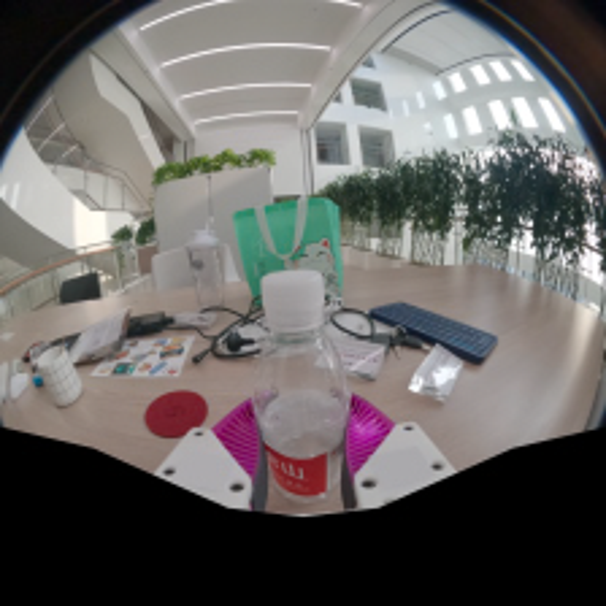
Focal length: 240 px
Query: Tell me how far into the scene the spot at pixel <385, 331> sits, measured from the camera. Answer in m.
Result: ~0.430 meters
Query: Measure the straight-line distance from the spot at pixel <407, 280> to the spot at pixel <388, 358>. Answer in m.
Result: ~0.543 meters
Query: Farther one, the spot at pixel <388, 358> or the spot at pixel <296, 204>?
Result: the spot at pixel <296, 204>
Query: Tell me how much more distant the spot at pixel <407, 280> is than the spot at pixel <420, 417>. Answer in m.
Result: ~0.582 meters
